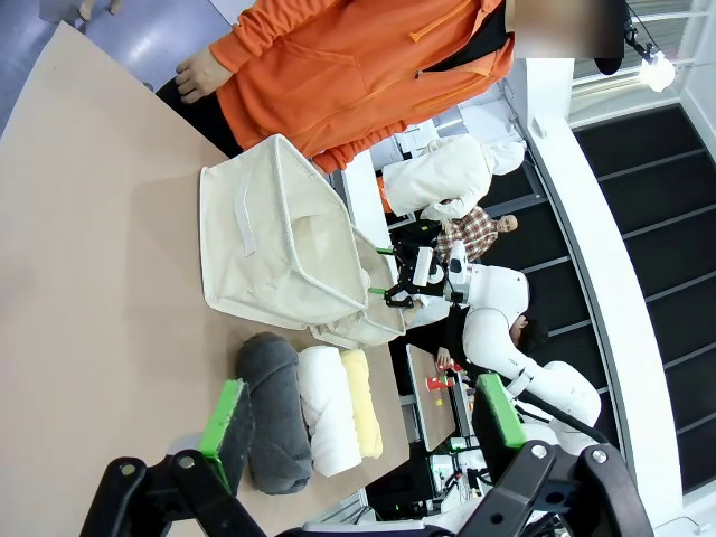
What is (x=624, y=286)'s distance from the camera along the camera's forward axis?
11.606 feet

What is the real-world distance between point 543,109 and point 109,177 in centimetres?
443.9

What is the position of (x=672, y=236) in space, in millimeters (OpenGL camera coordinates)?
(3383, 410, -3397)

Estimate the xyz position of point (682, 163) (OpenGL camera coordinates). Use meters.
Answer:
(3.786, 1.288, -3.488)

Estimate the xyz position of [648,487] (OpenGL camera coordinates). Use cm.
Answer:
(284.2, -206.9, -282.0)

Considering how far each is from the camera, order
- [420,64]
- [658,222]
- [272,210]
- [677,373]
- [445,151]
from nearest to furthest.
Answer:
1. [272,210]
2. [420,64]
3. [445,151]
4. [677,373]
5. [658,222]

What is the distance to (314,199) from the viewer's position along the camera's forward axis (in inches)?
27.90

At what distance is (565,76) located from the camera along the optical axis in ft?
10.99

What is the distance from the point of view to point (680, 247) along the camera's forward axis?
131.17 inches

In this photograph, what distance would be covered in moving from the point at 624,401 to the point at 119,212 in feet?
13.90

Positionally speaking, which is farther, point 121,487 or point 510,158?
point 510,158

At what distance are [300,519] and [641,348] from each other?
13.222 ft

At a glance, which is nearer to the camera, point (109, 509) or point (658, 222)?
point (109, 509)

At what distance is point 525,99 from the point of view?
3.57 meters

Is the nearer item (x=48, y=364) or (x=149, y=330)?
(x=48, y=364)

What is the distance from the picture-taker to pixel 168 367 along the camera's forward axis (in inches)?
15.64

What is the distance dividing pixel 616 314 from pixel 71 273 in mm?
4320

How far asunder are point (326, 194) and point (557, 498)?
2.169 feet

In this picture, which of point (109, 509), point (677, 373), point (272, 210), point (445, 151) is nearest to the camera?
point (109, 509)

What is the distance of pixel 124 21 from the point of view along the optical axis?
4.539 feet

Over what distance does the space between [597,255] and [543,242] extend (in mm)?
685

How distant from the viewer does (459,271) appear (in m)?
0.78

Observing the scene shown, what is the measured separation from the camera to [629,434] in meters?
3.10
